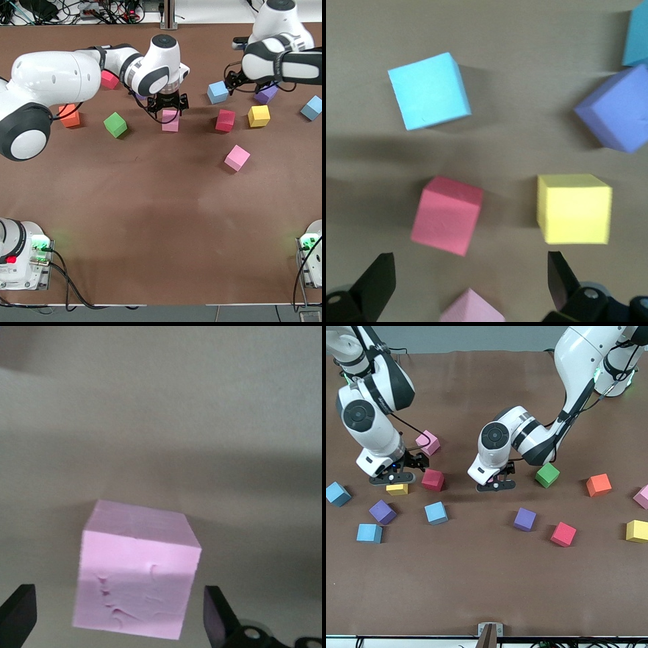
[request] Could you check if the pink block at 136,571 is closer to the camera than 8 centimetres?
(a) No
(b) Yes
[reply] a
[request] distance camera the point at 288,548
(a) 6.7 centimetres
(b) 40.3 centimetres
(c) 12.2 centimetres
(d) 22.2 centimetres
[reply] d
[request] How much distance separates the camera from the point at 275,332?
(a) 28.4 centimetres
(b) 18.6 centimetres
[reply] b
